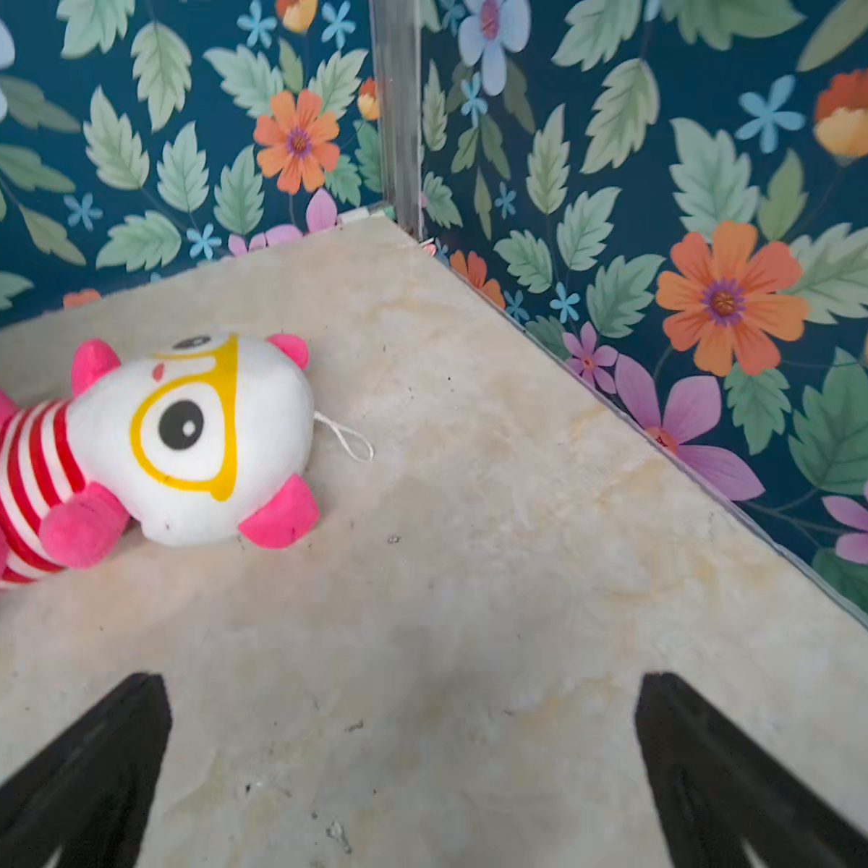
- Please report the left/right offset of the pink striped plush at (130, 450) from the gripper. Roughly is fine.
- 125 mm left
- Along the gripper's axis, how far is the pink striped plush at (130, 450) ahead of the jaws? Roughly is fine.
- ~134 mm
